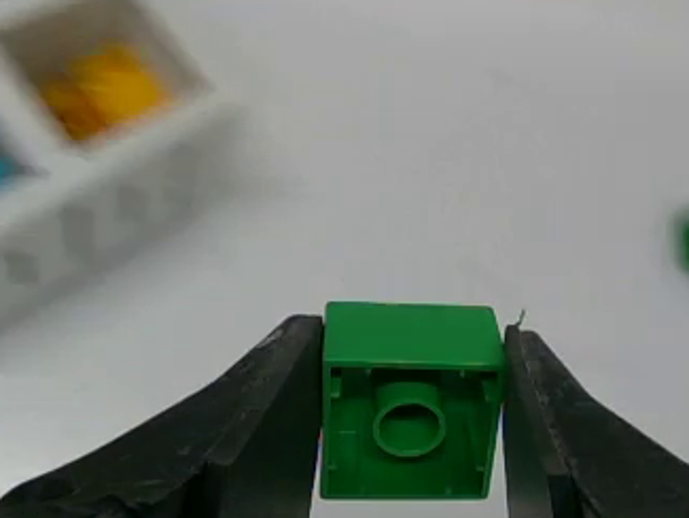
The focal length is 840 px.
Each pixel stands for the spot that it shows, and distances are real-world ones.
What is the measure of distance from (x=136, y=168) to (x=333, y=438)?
0.31 metres

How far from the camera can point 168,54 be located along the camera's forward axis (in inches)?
16.99

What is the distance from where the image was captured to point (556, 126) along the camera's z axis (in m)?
0.64

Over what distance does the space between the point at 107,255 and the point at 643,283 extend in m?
0.38

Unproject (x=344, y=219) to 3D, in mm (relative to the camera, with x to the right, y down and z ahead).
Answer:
(1, -26, 566)

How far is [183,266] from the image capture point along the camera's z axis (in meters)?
0.53

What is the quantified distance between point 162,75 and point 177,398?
184mm

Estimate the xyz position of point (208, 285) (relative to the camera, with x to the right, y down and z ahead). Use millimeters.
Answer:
(-82, 16, 527)

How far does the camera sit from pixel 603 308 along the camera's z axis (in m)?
0.60

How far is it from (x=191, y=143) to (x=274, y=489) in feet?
1.18

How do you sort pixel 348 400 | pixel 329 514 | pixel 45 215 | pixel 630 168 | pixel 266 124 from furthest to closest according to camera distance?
pixel 630 168 > pixel 266 124 > pixel 329 514 > pixel 45 215 > pixel 348 400

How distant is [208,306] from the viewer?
0.52 metres

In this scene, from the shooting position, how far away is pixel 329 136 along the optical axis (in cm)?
58.5

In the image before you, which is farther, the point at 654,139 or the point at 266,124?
the point at 654,139

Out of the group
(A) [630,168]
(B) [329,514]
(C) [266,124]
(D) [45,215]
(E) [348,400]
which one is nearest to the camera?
(E) [348,400]

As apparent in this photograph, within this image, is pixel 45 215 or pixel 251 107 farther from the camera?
pixel 251 107

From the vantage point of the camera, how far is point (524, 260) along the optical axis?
0.59 meters

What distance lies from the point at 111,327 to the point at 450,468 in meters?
0.38

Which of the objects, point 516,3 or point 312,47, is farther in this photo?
point 516,3

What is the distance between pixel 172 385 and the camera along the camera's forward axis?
50.0cm

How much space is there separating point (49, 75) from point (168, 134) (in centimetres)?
9.3

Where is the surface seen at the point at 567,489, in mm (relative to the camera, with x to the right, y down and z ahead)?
(21, 21, 76)

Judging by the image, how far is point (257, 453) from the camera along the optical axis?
0.10 m
